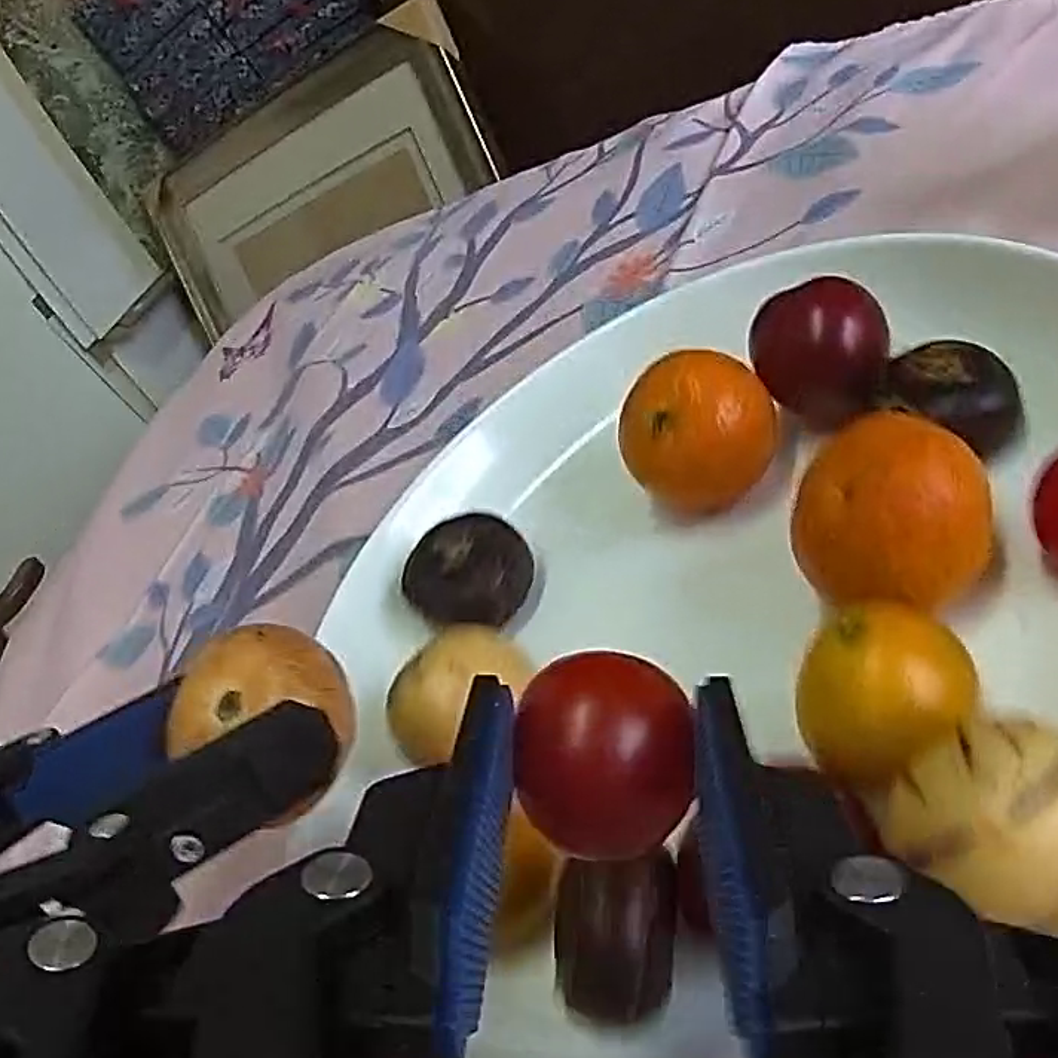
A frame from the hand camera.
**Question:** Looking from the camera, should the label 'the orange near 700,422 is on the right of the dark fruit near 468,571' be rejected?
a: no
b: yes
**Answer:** a

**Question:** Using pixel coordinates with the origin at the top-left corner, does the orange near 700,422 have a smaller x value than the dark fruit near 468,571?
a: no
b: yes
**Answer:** a

